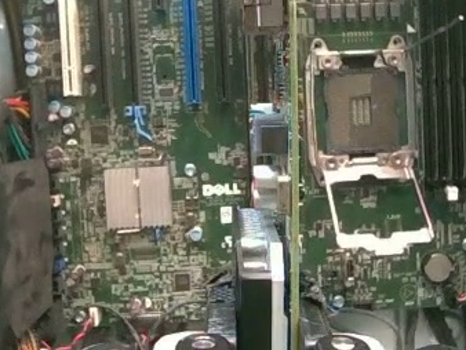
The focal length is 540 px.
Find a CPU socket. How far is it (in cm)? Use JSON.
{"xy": [359, 90], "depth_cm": 37.9}
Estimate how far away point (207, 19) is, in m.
0.375
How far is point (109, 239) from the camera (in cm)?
37.9
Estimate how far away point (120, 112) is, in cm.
37.6
